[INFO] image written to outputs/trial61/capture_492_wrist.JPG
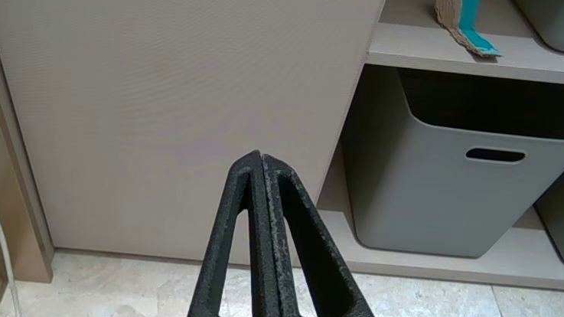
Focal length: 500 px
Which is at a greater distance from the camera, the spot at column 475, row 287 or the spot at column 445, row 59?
spot at column 475, row 287
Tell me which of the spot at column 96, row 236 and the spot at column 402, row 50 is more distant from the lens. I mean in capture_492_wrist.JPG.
spot at column 96, row 236
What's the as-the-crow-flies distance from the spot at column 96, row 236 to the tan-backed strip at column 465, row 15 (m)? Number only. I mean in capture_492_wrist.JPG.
0.618
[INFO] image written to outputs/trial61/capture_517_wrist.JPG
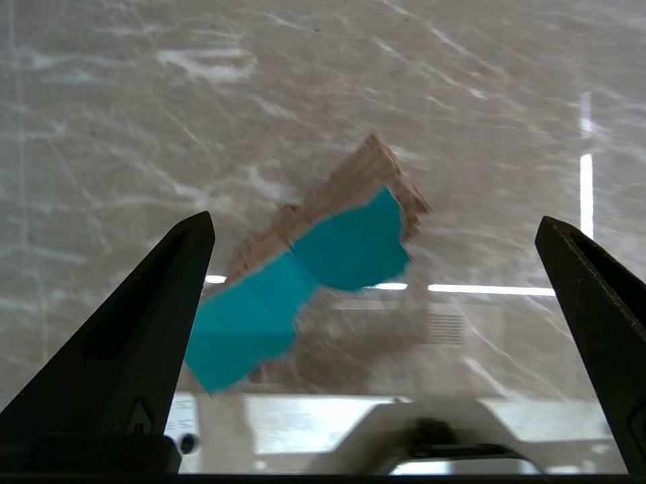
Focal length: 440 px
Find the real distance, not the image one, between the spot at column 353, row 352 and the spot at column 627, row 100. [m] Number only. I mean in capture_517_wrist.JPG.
0.182
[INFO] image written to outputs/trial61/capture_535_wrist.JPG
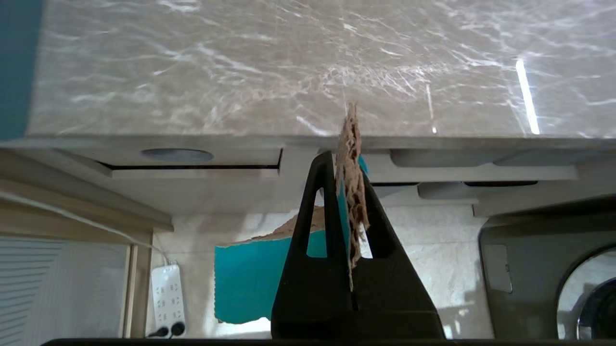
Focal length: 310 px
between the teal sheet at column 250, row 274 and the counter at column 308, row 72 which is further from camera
counter
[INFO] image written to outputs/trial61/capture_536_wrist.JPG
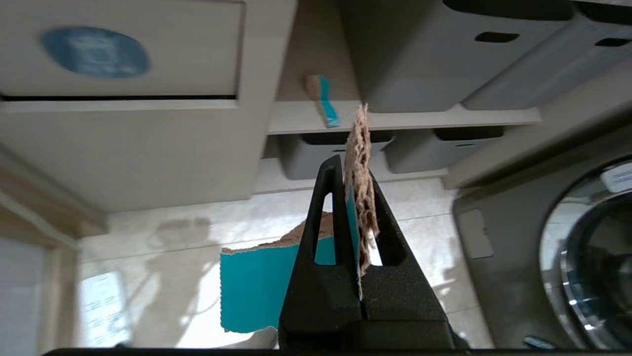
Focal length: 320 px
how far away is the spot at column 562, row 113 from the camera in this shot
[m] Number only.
0.785
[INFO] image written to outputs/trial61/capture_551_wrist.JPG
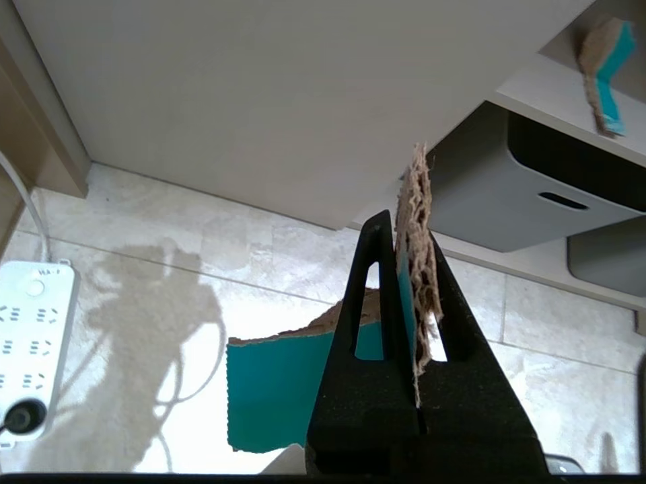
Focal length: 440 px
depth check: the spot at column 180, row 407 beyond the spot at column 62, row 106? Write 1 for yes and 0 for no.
1
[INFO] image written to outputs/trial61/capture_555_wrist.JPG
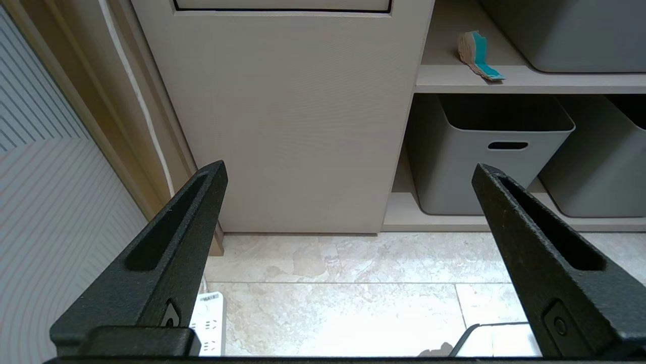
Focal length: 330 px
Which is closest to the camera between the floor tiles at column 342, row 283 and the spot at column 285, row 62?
spot at column 285, row 62
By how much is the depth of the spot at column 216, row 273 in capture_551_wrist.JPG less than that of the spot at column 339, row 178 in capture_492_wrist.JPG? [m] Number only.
0.276
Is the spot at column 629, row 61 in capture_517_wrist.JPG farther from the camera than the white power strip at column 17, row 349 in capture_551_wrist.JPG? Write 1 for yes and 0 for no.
0
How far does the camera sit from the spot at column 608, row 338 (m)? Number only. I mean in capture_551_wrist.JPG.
0.918
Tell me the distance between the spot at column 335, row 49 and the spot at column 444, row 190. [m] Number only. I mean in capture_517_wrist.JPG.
0.082
